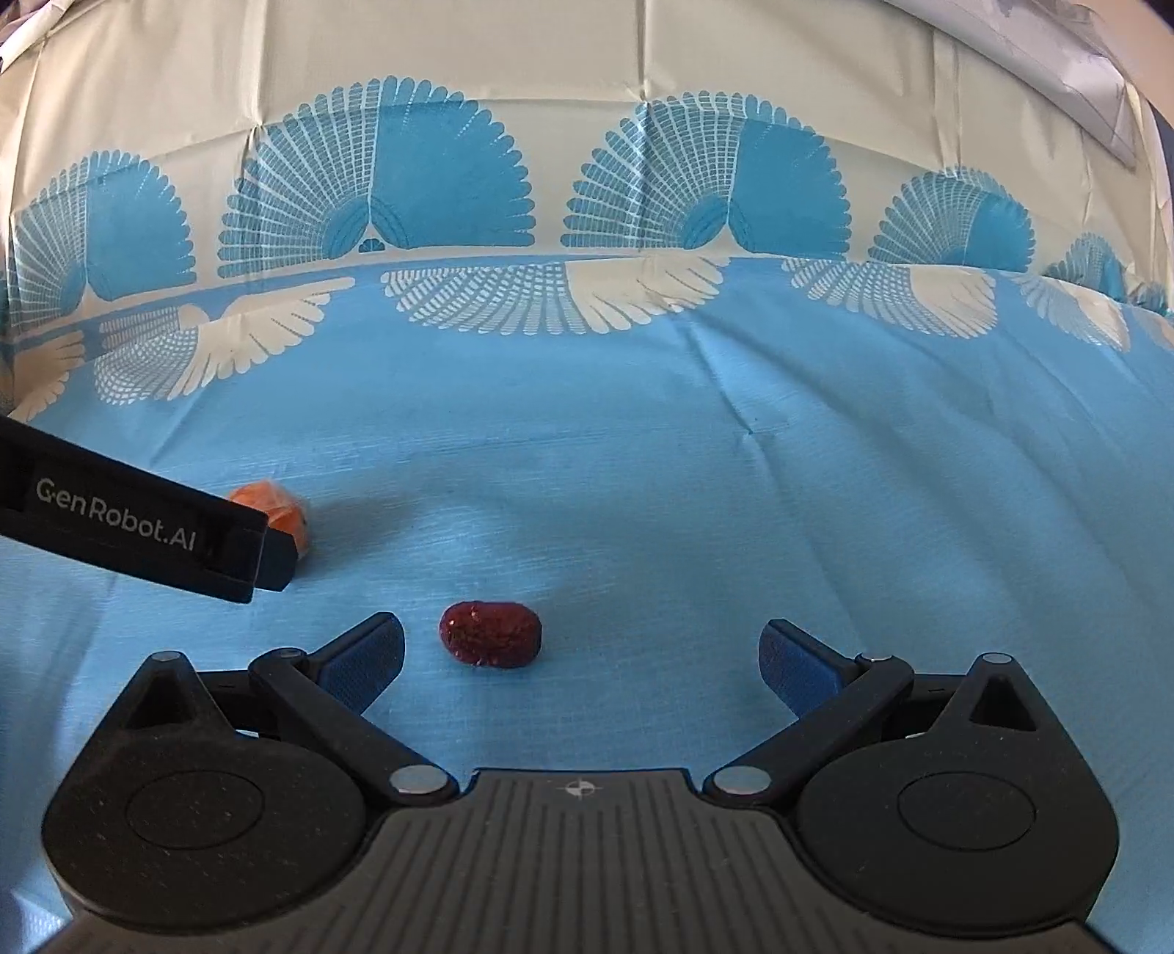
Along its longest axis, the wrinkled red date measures three centimetres.
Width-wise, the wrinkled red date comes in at two centimetres.
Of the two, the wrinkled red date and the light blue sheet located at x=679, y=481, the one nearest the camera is the wrinkled red date.
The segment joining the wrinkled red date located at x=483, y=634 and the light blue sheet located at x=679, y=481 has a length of eleven centimetres.
